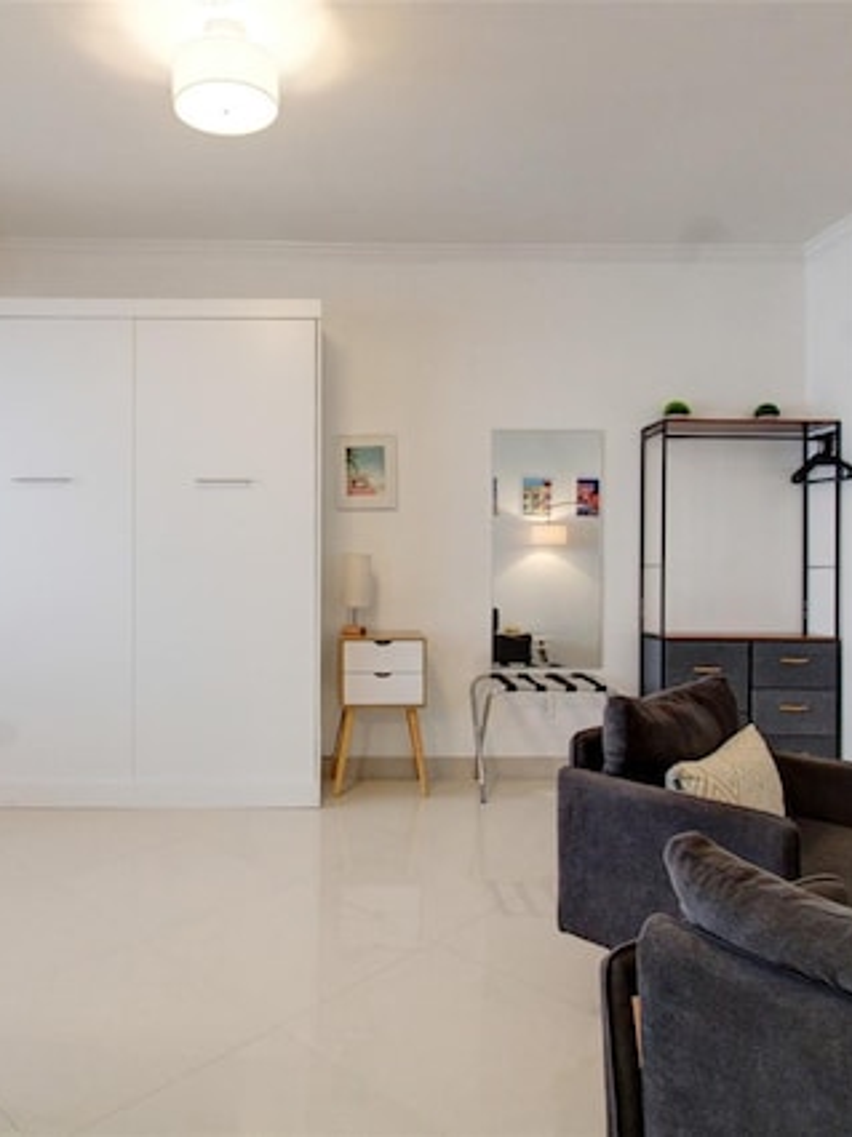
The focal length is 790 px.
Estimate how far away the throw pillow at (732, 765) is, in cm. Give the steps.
Edge pixels: (664, 775), (785, 803)
Physical size ~ 32.3 cm
Apparent size = sqrt((785 - 664)**2 + (803 - 775)**2) = 124 px
Depth = focal length * physical size / apparent size = 790 * 32.3 / 124 = 205.8 cm
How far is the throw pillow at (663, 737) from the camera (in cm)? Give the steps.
Edge pixels: (601, 728), (740, 728)
Physical size ~ 37.8 cm
Apparent size = 740 - 601 = 139 px
Depth = focal length * physical size / apparent size = 790 * 37.8 / 139 = 214.8 cm
